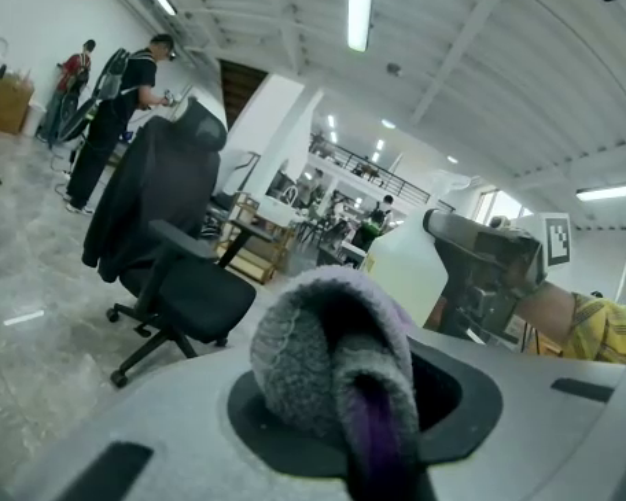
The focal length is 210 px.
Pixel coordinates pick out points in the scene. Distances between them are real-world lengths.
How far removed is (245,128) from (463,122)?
3333 millimetres

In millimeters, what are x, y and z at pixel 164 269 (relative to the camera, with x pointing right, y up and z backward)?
(-475, -71, -621)

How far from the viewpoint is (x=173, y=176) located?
77.9 centimetres

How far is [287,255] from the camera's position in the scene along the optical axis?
2.954 metres

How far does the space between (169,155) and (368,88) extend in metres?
2.941

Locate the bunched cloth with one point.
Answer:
(317, 350)

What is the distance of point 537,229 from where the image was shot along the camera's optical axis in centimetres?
13.8

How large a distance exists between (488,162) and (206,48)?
214.11 inches

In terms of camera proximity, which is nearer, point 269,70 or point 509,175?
point 509,175

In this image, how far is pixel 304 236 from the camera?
4.418 m

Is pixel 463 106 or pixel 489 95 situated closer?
pixel 489 95

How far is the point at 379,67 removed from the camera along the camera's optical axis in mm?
1904

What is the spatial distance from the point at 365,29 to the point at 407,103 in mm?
1417

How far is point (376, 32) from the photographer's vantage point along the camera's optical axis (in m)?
1.399

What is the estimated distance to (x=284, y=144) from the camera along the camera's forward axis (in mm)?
2695

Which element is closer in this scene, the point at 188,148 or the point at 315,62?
the point at 188,148

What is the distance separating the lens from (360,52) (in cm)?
181.5

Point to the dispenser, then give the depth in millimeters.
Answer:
(402, 272), 188 millimeters

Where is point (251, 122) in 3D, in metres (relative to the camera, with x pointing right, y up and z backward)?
(-1.099, 2.087, -3.101)
